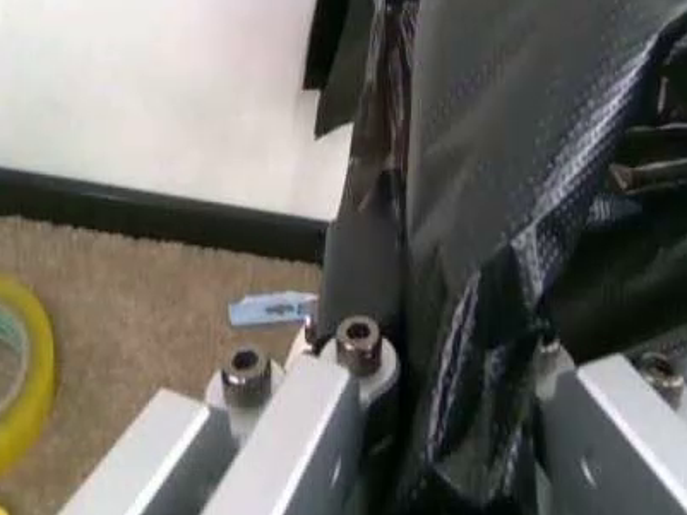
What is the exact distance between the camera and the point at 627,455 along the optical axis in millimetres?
73

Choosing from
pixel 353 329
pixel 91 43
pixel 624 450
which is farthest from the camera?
pixel 91 43

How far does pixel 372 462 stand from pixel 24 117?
1.515 feet

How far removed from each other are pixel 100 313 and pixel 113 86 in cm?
17.1

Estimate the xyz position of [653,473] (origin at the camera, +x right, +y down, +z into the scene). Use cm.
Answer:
(3.8, 2.0, 6.8)

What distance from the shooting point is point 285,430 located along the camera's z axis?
0.08 m

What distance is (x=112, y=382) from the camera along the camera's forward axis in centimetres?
51.1

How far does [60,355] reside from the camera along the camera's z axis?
0.51 metres

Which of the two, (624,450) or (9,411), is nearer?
(624,450)

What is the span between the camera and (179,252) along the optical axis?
574 mm

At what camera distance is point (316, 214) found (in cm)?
57.5

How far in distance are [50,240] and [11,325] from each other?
0.291 ft

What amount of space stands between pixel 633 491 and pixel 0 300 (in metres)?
0.51

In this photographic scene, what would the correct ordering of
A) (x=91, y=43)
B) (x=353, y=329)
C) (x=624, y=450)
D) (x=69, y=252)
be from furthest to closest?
(x=69, y=252)
(x=91, y=43)
(x=353, y=329)
(x=624, y=450)

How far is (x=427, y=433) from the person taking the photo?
90 mm

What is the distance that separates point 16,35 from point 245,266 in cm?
26.6

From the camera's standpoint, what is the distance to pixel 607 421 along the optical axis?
0.08 m

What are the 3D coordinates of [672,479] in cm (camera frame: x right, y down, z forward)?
(4.0, 2.0, 6.7)

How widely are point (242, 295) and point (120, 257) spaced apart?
121 millimetres

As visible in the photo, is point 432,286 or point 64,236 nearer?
point 432,286

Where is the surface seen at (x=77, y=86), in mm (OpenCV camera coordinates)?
(-208, -102, 438)

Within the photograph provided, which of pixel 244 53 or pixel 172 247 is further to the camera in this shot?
pixel 172 247

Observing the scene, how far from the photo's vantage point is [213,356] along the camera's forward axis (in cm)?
54.9
